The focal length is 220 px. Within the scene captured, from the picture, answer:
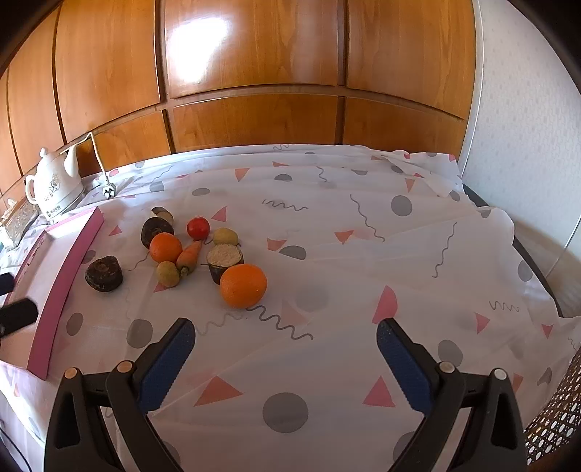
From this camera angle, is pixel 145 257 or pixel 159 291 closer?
pixel 159 291

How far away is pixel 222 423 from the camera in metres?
0.12

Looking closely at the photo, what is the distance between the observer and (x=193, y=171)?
40.7cm

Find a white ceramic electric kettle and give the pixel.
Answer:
[54,192]

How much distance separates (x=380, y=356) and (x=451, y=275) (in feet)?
0.47

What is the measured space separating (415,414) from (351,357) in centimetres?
7.3

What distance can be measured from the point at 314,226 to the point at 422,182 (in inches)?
10.47

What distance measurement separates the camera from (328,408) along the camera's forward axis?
0.12m

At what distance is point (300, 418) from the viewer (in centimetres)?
12.0

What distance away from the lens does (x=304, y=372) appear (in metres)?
0.15

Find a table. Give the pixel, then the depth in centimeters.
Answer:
(363,254), 23.6 centimeters

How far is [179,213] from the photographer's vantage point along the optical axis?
0.30m

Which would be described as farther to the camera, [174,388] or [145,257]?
[145,257]

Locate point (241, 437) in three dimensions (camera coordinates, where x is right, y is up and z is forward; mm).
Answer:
(-29, -122, 109)

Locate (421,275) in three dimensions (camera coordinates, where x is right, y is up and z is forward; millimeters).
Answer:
(150, -25, 214)

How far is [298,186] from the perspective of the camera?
0.34 metres

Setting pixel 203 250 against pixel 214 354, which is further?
pixel 203 250

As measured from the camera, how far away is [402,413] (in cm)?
11.4

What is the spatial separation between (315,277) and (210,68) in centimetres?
45.1

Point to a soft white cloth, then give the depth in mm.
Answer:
(326,225), 279 mm
